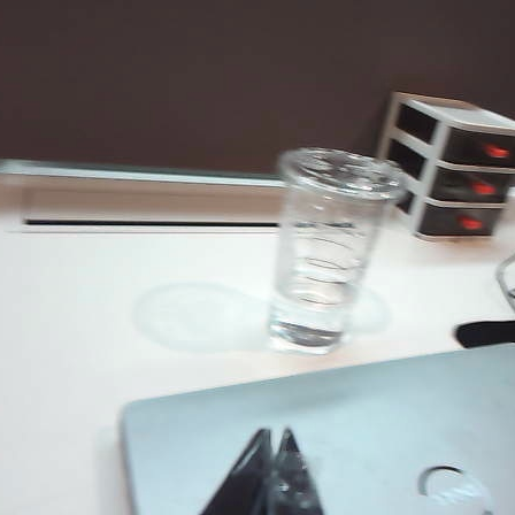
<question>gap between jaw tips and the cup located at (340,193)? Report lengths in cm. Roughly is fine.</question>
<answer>26 cm</answer>
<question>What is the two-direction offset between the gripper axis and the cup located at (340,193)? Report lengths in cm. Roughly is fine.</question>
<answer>2 cm right / 6 cm down</answer>
